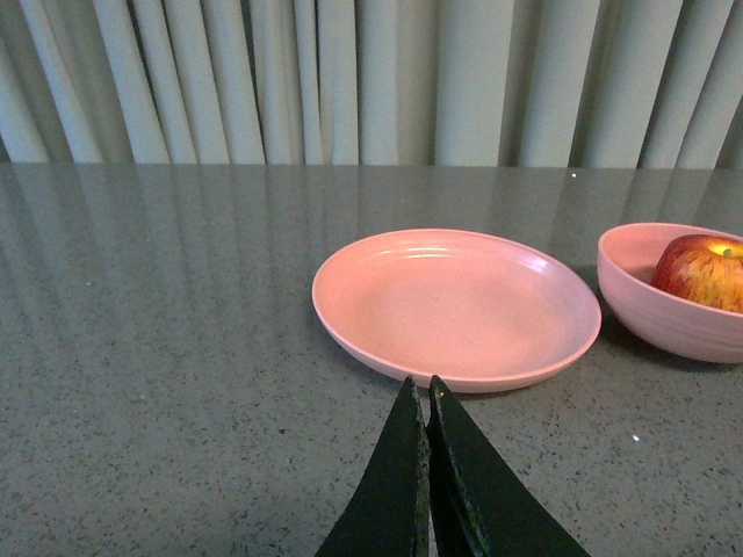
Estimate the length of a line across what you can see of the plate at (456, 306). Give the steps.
Physical span ≈ 18.1 cm
Edges: (312, 285), (596, 335)
Span in pixels = √((596 − 312)² + (335 − 285)²) = 288 px
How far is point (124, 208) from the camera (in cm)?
53.9
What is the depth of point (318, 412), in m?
0.255
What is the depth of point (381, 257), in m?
0.384
